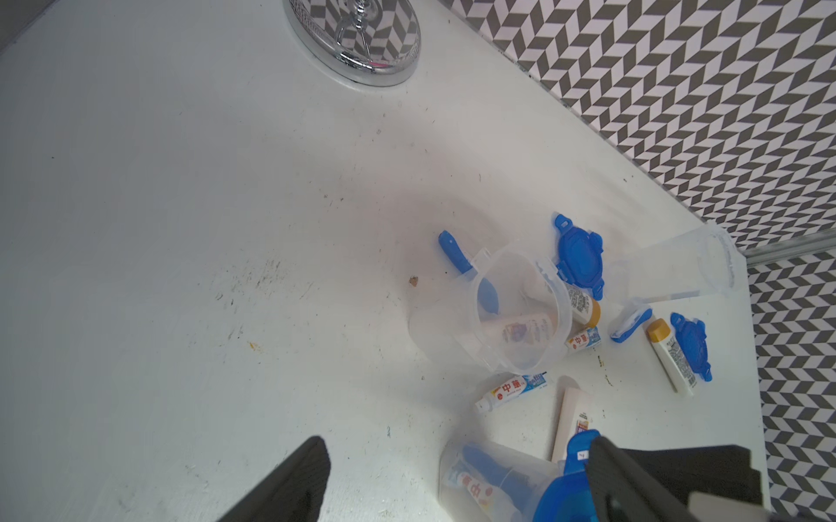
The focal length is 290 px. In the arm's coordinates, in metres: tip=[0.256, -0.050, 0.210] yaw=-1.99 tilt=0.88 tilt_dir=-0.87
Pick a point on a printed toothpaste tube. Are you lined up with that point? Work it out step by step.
Printed toothpaste tube: pixel (470, 489)
Spot straight below the gripper: (341, 399)
Error right in the picture ≈ 0.099 m
Error up in the picture ≈ -0.064 m
Picture right, in the arm's axes = (cos(yaw), sin(yaw)) = (cos(-1.99), sin(-1.99)) = (-0.407, -0.913)
Picture up, in the arm's axes = (-sin(yaw), cos(yaw)) = (0.913, -0.407)
Move = error right * picture right + error up * picture up = 0.099 * (-0.407, -0.913) + (-0.064) * (0.913, -0.407) = (-0.099, -0.064) m
Target = tip + move = (0.256, -0.050) + (-0.099, -0.064) = (0.157, -0.114) m
Length of the move = sqrt((-0.099)^2 + (-0.064)^2) = 0.118 m
Lined up (within 0.02 m)? 0.118 >= 0.02, so no
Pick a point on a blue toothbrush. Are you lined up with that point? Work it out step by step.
Blue toothbrush: pixel (491, 466)
Spot straight below the gripper: (341, 399)
Error right in the picture ≈ 0.111 m
Error up in the picture ≈ -0.047 m
Picture right, in the arm's axes = (cos(yaw), sin(yaw)) = (cos(-1.99), sin(-1.99)) = (-0.407, -0.913)
Picture up, in the arm's axes = (-sin(yaw), cos(yaw)) = (0.913, -0.407)
Move = error right * picture right + error up * picture up = 0.111 * (-0.407, -0.913) + (-0.047) * (0.913, -0.407) = (-0.088, -0.082) m
Target = tip + move = (0.256, -0.050) + (-0.088, -0.082) = (0.168, -0.132) m
Length of the move = sqrt((-0.088)^2 + (-0.082)^2) = 0.120 m
Lined up (within 0.02 m)? 0.120 >= 0.02, so no
